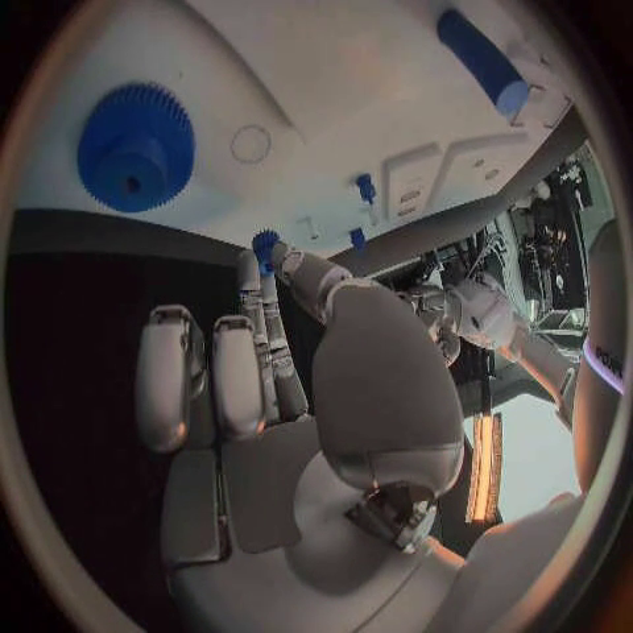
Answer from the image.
The nearer to the camera, of point (249, 166) and point (322, 173), is point (249, 166).
Along the camera's viewing axis, point (255, 181) is 111 mm out.
Point (322, 173) and point (249, 166) sit about 57 mm from each other.
From the lens, point (228, 186) is about 106 mm away.
The 3D distance between point (290, 182) and point (212, 194) comes to 60 mm.
Of point (290, 182) and point (207, 180), the camera is closer to point (207, 180).
